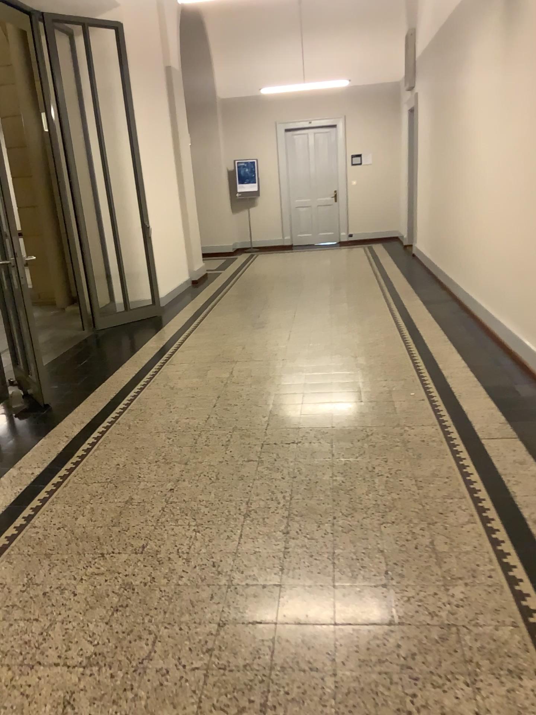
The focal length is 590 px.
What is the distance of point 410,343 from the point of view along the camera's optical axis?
498 cm

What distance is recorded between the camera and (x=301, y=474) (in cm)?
304

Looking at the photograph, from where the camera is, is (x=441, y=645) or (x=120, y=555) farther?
(x=120, y=555)

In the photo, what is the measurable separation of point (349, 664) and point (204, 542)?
2.89 feet

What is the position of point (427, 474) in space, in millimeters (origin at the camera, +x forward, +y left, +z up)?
(2934, -793, -619)

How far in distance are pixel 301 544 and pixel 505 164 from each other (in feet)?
11.4

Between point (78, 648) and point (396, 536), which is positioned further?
point (396, 536)

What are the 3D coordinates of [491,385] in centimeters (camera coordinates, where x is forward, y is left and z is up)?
(399, -151, -24)

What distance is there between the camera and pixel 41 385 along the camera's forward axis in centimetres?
464

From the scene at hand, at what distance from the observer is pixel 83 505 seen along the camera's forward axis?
114 inches

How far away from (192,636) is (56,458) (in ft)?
5.66

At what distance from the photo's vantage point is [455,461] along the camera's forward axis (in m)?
3.04

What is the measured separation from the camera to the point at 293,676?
1829 mm

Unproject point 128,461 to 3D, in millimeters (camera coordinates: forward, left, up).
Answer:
(3336, 778, -625)

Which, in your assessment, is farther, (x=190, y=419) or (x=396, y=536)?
(x=190, y=419)

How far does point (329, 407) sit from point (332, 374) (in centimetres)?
62

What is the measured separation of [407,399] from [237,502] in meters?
1.56

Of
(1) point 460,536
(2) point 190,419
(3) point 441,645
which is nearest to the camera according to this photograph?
(3) point 441,645

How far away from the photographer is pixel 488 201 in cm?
495

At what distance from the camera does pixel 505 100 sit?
4.47m

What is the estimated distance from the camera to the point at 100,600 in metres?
2.21

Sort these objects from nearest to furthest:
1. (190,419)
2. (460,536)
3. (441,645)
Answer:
(441,645) → (460,536) → (190,419)

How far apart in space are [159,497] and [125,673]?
1.09 m
